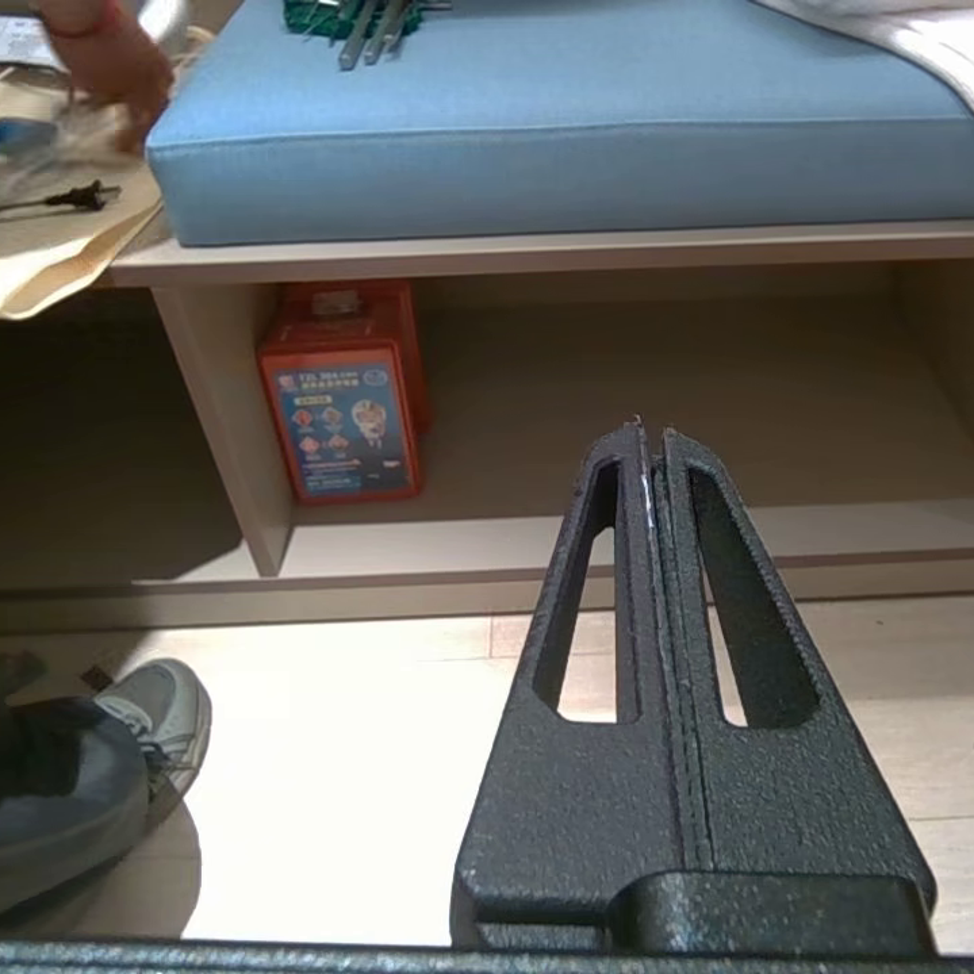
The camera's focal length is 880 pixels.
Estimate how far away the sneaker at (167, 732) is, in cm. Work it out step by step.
Actual span ≈ 12.5 cm
Edge pixels: (137, 668), (191, 782)
Span in the image = sqrt((191 - 137)^2 + (782 - 668)^2) = 126 px
Distance = focal length * actual span / span in the image = 880 * 12.5 / 126 = 87.3 cm
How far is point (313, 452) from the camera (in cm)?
93.6
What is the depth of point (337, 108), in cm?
65.0
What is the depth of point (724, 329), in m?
1.21
